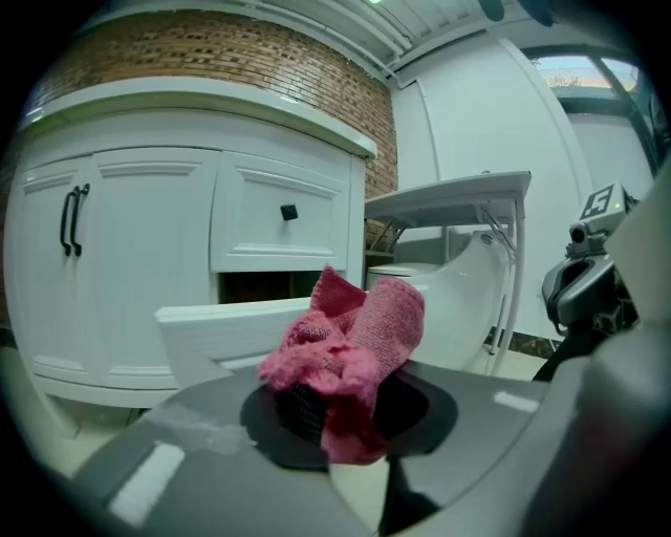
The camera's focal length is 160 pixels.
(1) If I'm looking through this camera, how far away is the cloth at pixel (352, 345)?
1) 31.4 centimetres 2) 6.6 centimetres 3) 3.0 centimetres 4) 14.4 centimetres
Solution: 2
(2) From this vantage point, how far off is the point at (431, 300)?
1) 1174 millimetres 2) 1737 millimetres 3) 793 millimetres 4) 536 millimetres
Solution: 4
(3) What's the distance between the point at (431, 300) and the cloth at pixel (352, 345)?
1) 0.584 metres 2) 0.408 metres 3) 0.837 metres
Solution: 1
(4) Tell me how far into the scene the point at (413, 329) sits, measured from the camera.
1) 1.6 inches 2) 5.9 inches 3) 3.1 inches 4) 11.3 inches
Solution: 3
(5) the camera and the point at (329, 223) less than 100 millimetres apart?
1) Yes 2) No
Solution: 2
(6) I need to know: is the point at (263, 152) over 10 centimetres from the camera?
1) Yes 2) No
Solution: 1
